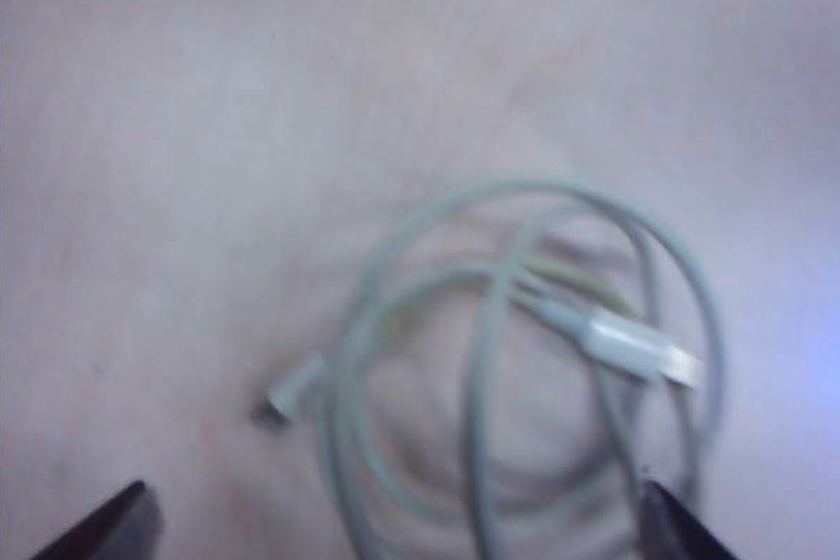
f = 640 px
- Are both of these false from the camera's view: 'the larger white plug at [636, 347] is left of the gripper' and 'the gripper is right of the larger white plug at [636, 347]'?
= yes
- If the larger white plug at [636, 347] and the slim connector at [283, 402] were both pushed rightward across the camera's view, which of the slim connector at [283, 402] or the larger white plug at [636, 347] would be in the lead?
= the larger white plug
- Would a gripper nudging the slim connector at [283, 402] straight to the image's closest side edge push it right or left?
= left
